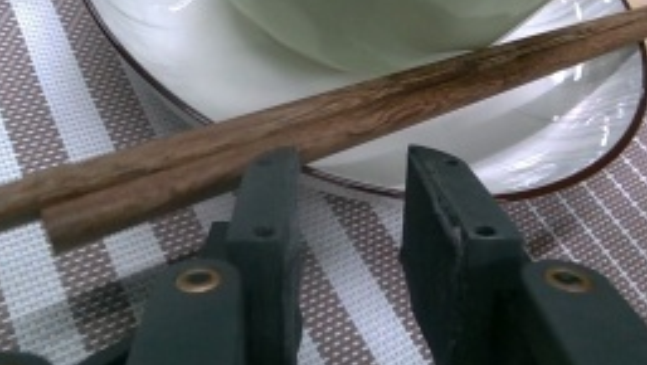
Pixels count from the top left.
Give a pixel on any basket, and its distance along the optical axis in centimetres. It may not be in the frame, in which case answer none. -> none
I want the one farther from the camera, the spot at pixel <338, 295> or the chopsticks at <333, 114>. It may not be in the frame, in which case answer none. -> The spot at pixel <338, 295>.
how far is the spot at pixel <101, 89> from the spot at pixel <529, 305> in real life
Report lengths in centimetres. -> 12.7 cm.
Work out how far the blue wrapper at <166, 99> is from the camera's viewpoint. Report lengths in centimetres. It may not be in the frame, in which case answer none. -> none
